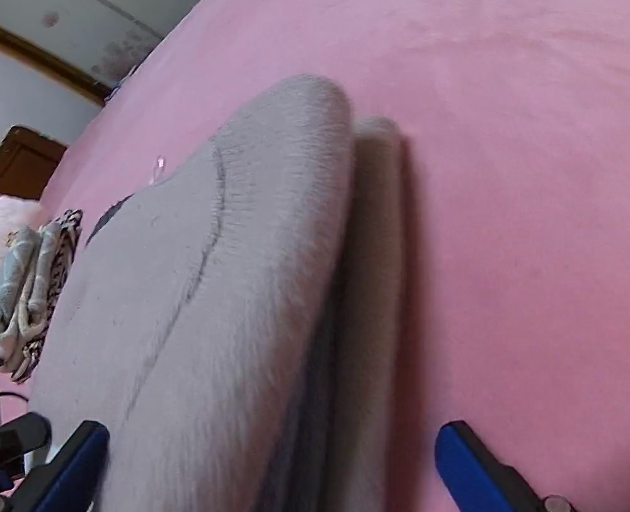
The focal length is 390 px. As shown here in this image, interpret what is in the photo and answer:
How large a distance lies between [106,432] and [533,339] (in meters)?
0.117

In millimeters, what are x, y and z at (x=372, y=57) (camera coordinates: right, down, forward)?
(31, -102, 178)

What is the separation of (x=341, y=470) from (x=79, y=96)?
278.1cm

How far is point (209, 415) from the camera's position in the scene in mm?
73

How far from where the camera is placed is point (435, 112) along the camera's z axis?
13.2 centimetres

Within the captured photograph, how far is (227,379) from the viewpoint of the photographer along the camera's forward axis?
0.077 meters

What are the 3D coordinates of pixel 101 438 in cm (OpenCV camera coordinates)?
(-5.9, 4.9, 8.6)

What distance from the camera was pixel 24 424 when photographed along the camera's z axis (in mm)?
134

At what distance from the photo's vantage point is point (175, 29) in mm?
1174

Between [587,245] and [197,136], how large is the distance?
0.963 feet

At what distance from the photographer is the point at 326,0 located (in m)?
0.263

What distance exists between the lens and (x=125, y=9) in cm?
167.5

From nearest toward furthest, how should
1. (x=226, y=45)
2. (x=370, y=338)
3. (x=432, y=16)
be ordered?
(x=370, y=338)
(x=432, y=16)
(x=226, y=45)

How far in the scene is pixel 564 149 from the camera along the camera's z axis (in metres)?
0.093

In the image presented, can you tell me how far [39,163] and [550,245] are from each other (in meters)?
2.212

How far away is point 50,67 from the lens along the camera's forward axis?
1.881 metres

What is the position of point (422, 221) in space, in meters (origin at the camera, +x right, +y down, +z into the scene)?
(0.033, -0.011, 0.116)

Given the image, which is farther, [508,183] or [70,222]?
[70,222]

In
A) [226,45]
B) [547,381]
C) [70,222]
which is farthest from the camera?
[70,222]

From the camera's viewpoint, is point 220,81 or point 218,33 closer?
point 220,81

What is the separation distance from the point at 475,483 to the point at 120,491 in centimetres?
8.3

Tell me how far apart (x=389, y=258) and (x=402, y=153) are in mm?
46

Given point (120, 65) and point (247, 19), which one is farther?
point (120, 65)
